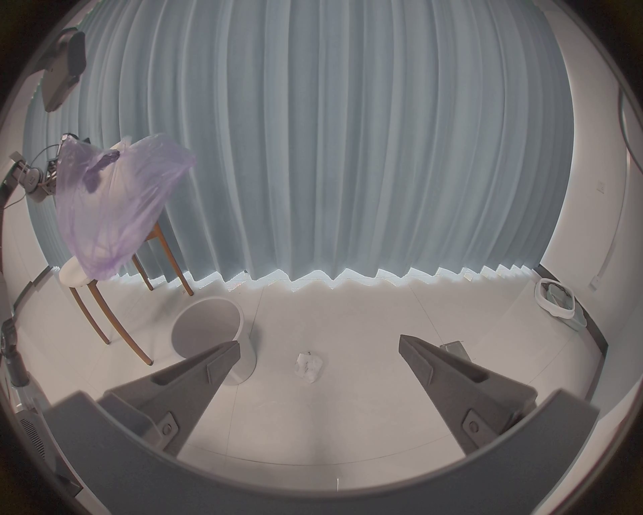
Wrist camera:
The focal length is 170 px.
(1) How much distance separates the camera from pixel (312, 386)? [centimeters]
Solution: 47.7 centimeters.
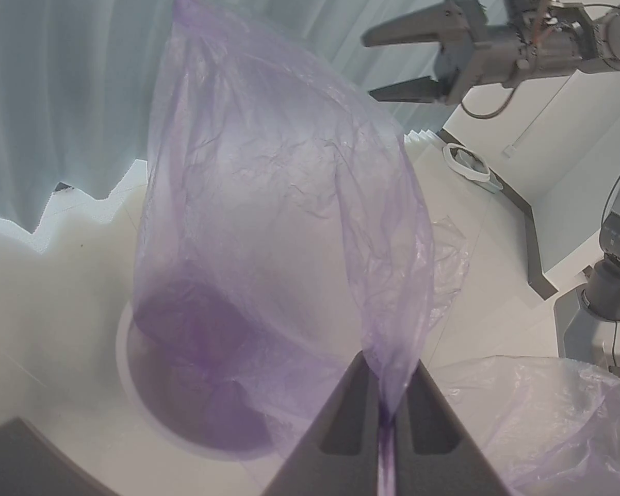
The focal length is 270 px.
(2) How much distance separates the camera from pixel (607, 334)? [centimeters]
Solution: 20.9 centimeters.
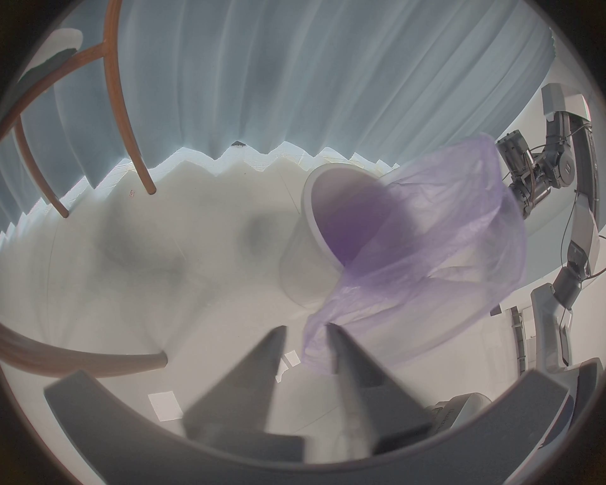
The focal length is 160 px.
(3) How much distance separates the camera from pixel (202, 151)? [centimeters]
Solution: 43.3 centimeters.
